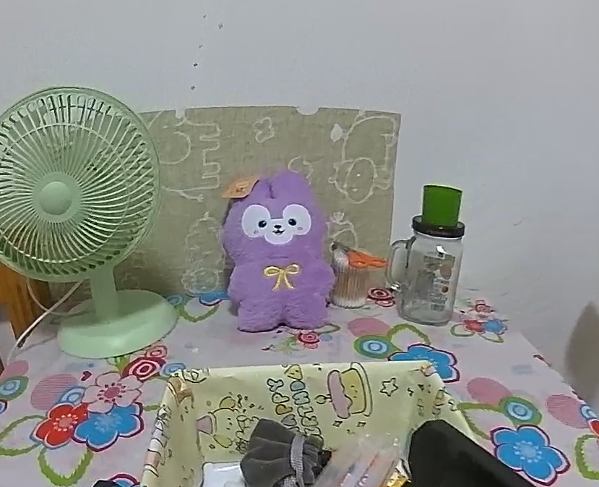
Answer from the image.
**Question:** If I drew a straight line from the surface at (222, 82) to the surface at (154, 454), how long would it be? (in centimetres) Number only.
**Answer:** 52.7

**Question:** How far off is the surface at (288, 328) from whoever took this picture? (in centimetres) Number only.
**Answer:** 57.4

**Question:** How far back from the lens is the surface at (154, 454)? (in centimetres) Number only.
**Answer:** 22.0

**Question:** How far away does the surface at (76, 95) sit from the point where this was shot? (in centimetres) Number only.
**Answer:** 39.2

